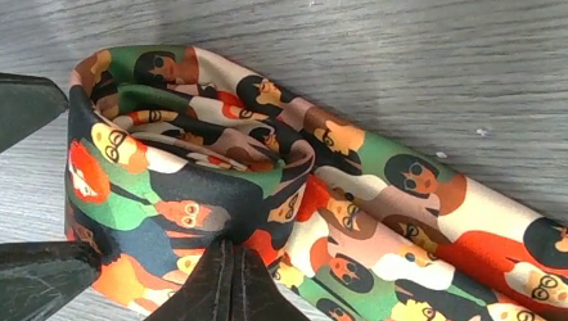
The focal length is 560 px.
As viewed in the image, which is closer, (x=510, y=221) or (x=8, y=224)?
(x=510, y=221)

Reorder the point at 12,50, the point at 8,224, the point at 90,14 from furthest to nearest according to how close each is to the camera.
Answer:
the point at 8,224, the point at 12,50, the point at 90,14

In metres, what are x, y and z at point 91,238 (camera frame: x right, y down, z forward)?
(-0.053, 0.021, 0.148)

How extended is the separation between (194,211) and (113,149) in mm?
25

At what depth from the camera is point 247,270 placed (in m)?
0.118

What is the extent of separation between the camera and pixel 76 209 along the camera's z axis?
0.149 metres

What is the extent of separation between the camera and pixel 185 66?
163 millimetres

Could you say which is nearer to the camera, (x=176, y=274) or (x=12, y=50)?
(x=176, y=274)

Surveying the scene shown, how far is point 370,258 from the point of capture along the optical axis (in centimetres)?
15.8

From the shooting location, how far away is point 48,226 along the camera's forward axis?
267 mm

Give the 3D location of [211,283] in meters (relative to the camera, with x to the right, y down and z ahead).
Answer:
(-0.015, 0.025, 0.110)

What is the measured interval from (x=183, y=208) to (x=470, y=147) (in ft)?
0.239

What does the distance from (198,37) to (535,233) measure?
0.108 meters

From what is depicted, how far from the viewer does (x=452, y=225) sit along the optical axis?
14.9cm

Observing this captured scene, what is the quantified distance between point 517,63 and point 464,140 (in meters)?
0.022

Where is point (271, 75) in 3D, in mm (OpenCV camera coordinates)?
(-4, -25, 163)

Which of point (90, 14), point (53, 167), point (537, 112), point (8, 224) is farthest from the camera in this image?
point (8, 224)

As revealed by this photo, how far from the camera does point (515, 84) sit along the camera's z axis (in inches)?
5.15

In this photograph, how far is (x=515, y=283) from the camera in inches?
5.76

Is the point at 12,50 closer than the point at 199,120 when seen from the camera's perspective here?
No

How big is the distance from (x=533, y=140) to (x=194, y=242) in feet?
0.276

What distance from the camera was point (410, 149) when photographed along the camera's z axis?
149 mm

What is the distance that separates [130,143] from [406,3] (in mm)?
73
